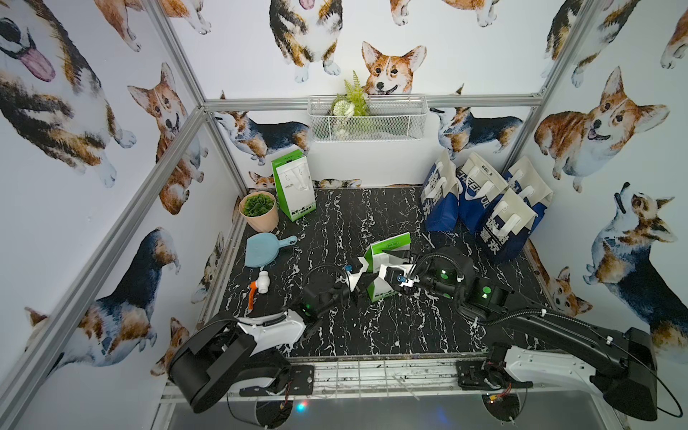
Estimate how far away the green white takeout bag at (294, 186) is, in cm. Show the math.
True size ≈ 13.4 cm
Opposite edges: (277, 189), (312, 182)
Apparent size = √((312 − 277)² + (189 − 182)²) = 36 px
Focal length ≈ 270 px
Depth = focal length × true size / apparent size = 270 × 13.4 / 36 = 100.5 cm
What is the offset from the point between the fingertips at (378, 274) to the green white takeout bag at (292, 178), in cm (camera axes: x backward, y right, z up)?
-18.3, -29.9, 30.5
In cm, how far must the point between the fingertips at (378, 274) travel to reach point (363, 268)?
11.9
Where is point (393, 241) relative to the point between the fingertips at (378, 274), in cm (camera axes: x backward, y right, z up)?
4.8, 3.7, 10.2
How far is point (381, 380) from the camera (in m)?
0.759
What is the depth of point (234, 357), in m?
0.432
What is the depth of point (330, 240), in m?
1.061
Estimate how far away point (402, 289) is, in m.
0.620
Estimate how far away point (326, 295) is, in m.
0.645
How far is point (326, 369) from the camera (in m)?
0.778
